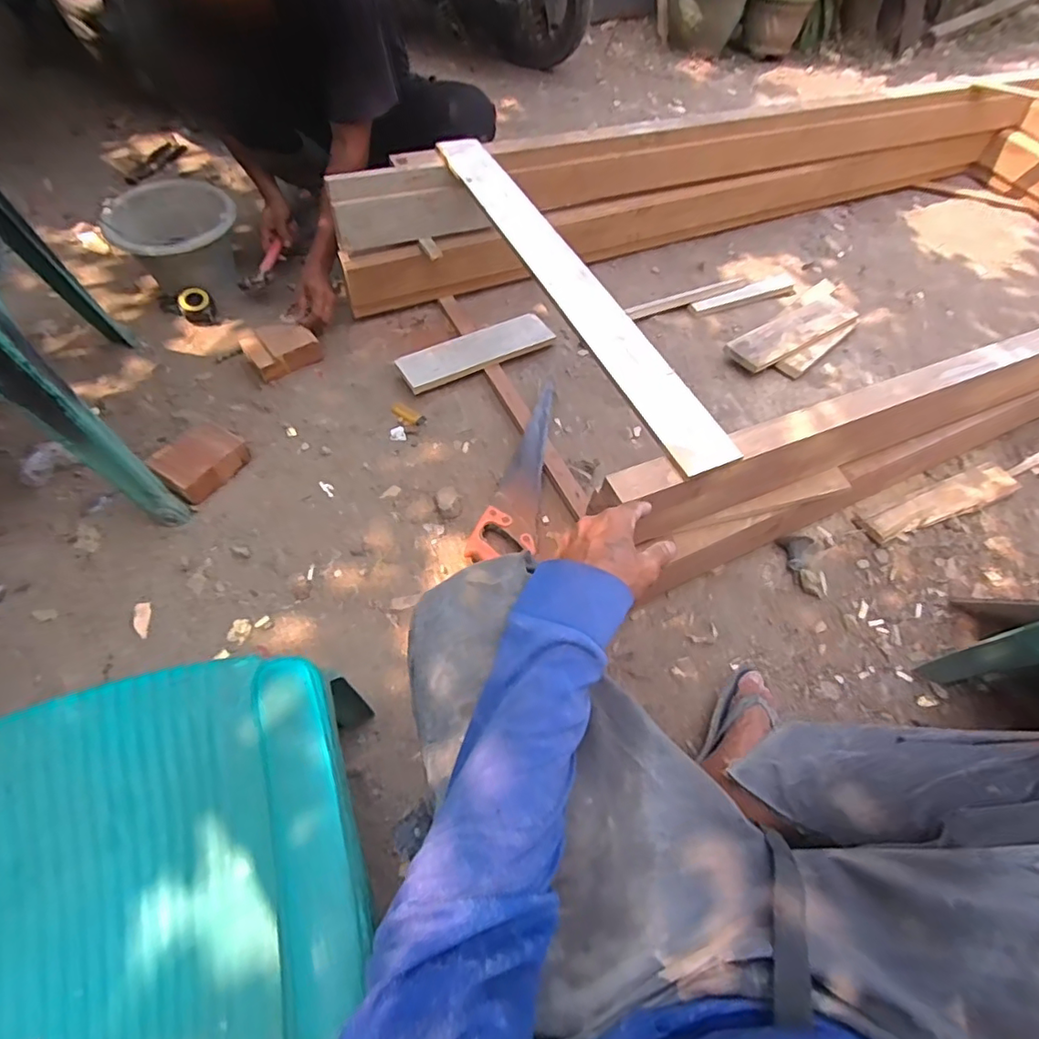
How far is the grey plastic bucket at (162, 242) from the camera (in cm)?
122.7
